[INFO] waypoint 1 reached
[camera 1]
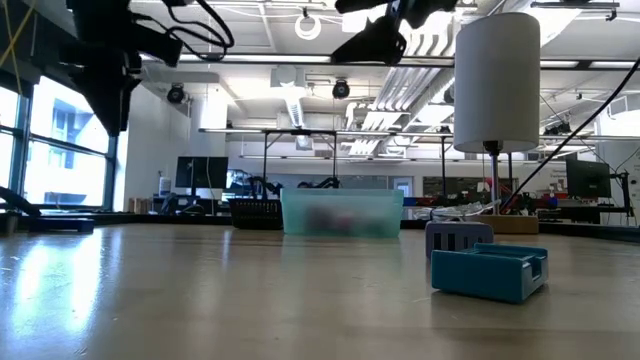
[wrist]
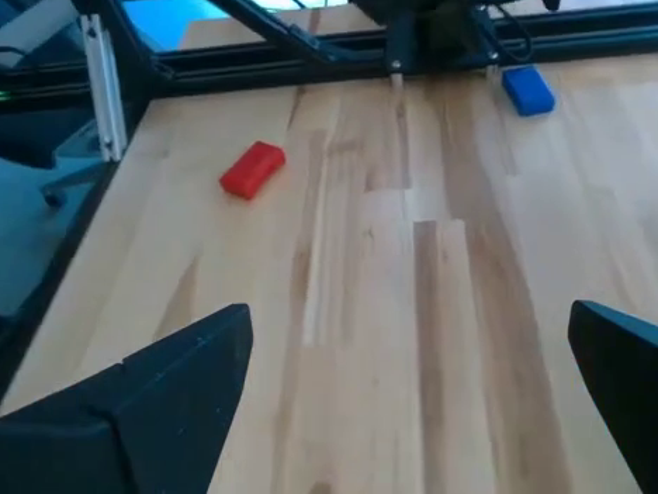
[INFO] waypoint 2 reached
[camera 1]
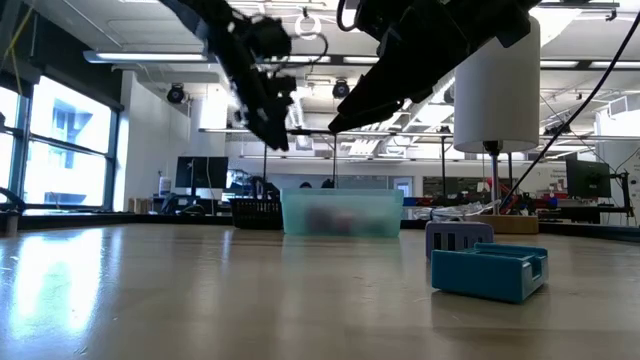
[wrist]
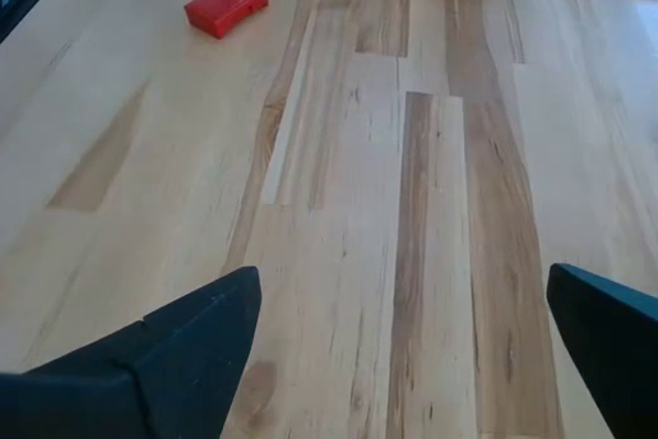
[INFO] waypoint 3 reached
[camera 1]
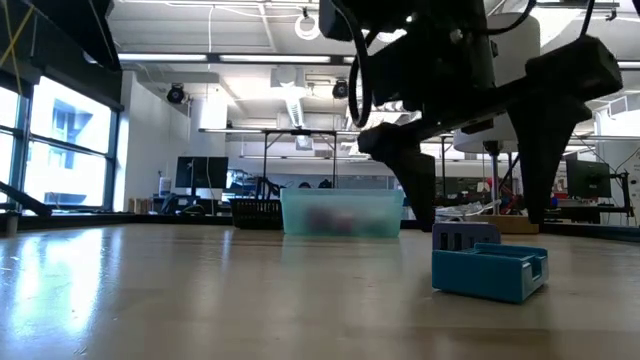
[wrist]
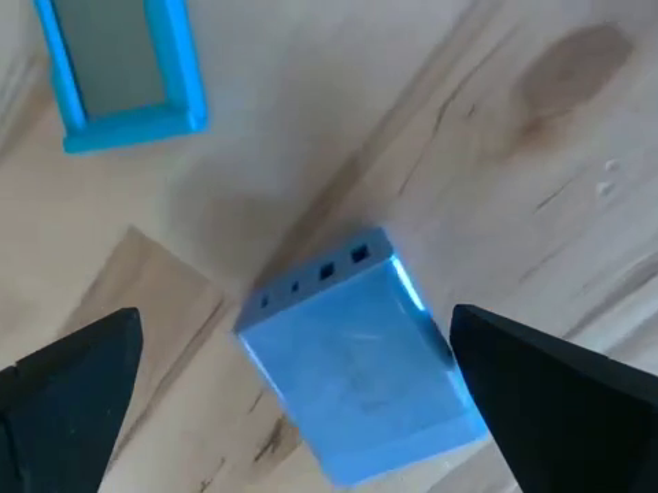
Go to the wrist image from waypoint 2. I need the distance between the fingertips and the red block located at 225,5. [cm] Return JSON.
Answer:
{"value_cm": 32.0}
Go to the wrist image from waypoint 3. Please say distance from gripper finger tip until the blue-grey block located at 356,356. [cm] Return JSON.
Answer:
{"value_cm": 1.5}
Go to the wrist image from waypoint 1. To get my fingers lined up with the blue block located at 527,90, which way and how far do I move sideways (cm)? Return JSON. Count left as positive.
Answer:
{"left_cm": -14.3}
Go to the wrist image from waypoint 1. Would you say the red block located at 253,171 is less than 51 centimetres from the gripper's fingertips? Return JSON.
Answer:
{"value": true}
